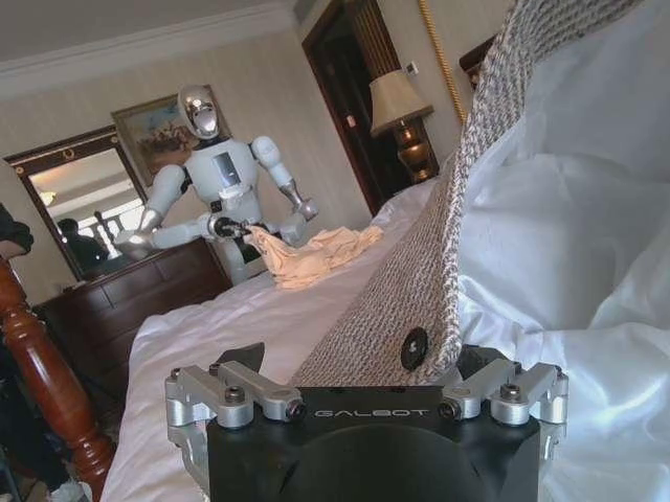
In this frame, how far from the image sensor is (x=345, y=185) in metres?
3.961

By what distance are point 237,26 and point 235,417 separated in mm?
4079

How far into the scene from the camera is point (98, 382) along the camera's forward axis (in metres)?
2.710

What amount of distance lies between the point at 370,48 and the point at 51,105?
237.3 centimetres

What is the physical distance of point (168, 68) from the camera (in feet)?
10.925

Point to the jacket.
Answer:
(419, 283)

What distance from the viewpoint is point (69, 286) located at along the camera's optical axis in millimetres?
2981

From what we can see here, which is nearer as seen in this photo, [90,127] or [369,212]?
[90,127]

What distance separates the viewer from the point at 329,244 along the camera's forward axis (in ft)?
4.133

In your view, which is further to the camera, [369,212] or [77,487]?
[369,212]

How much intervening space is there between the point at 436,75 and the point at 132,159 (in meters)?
2.324

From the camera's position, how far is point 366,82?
380.9 centimetres

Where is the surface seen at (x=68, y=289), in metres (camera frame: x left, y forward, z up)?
(1.873, 2.856, -0.227)

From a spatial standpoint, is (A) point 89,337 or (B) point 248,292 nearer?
(B) point 248,292

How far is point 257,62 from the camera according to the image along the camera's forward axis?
3.626 meters

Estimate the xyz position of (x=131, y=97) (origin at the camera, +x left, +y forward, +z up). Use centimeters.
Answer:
(161.8, 322.2, 125.4)

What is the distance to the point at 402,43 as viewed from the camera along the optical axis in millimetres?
2713

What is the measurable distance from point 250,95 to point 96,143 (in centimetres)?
130.3
